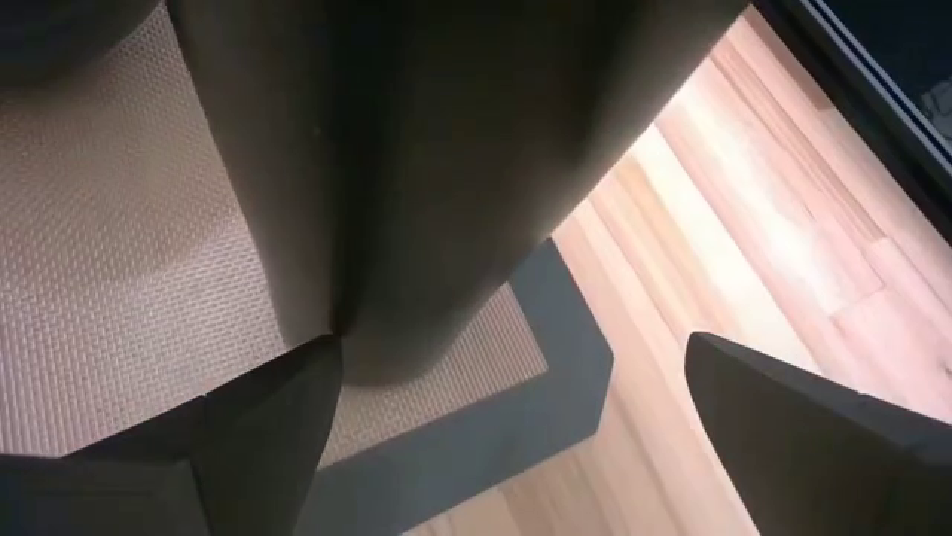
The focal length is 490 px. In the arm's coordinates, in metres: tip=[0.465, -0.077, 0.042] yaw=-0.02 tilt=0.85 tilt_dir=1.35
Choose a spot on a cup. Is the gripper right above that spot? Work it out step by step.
Cup: pixel (432, 177)
Where the gripper would land: (469, 401)
Gap right in the image ~ -0.028 m
Gap up in the image ~ 0.003 m
Image right, in the arm's axes = (cos(yaw), sin(yaw)) = (cos(-0.02), sin(-0.02)) = (1.000, -0.020)
Image up, in the arm's axes = (-sin(yaw), cos(yaw)) = (0.020, 1.000)
Move = gap right * image right + gap up * image up = -0.028 * (1.000, -0.020) + 0.003 * (0.020, 1.000) = (-0.028, 0.004) m
Target = tip + move = (0.465, -0.077) + (-0.028, 0.004) = (0.437, -0.073) m
Distance to move = sqrt((-0.028)**2 + 0.004**2) = 0.028 m
Lined up (within 0.02 m)? 0.028 >= 0.02, so no
